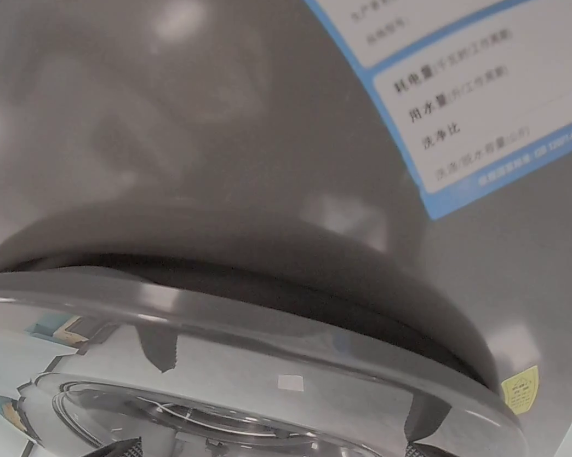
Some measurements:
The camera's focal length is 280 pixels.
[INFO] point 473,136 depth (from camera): 0.058 m.
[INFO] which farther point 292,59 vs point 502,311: Point 502,311.
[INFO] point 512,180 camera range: 0.061 m.
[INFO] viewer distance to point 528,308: 0.078 m.
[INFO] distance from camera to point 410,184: 0.066 m.
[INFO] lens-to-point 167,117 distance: 0.064 m.
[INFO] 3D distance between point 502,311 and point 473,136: 0.061 m.
